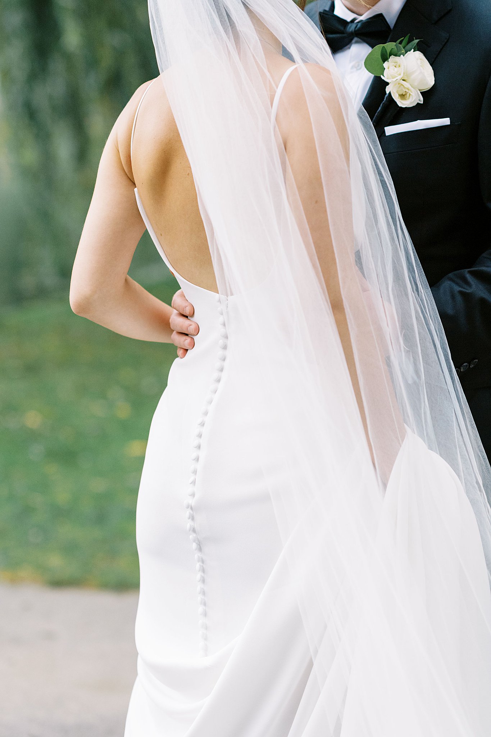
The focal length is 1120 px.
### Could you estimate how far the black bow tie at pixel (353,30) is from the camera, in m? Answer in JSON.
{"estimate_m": 1.762}

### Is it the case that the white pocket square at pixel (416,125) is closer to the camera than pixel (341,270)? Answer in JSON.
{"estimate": false}

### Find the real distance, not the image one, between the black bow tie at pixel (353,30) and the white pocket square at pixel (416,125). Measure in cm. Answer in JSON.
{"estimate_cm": 22.0}

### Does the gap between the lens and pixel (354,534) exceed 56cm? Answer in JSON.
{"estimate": true}

